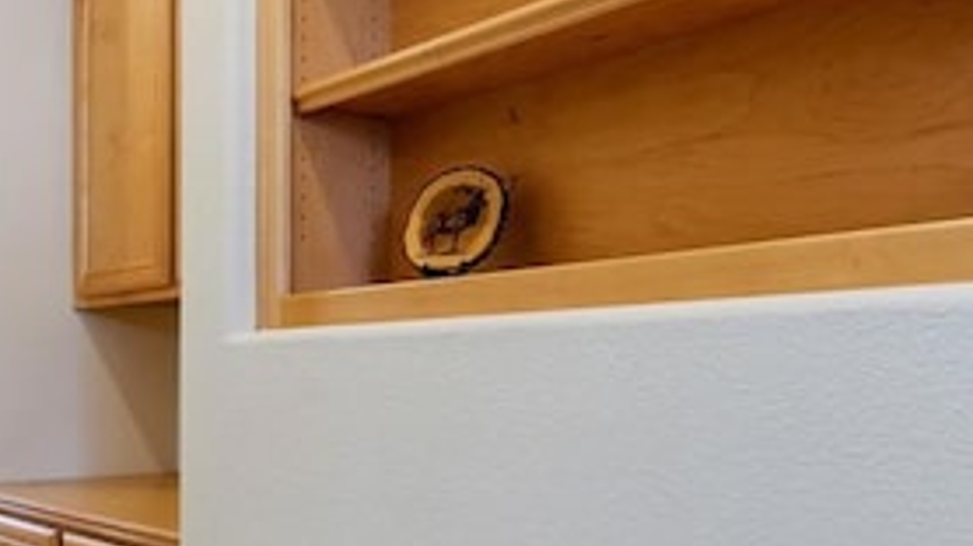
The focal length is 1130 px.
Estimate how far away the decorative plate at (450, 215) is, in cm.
158.4
